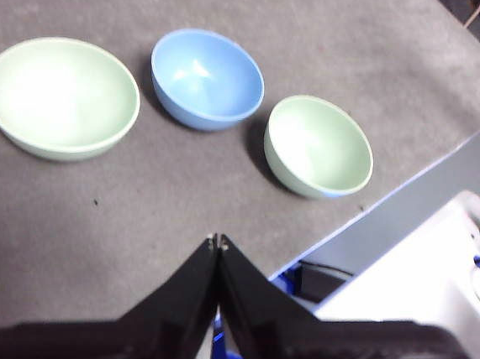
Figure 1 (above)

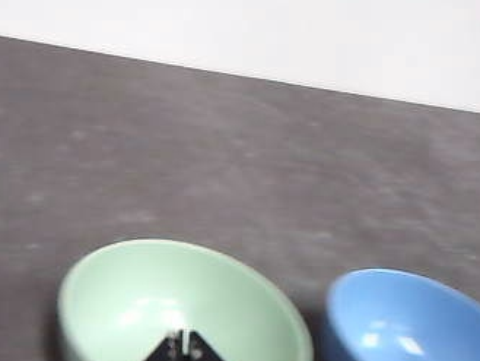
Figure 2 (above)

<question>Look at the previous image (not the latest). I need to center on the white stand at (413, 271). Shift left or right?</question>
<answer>right</answer>
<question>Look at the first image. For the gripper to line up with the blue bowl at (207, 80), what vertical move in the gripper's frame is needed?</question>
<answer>up: 0.8 centimeters</answer>
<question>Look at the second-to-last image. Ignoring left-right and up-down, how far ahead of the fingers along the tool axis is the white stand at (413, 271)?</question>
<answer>29.5 centimeters</answer>
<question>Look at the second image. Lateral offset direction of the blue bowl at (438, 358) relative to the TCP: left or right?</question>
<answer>right</answer>
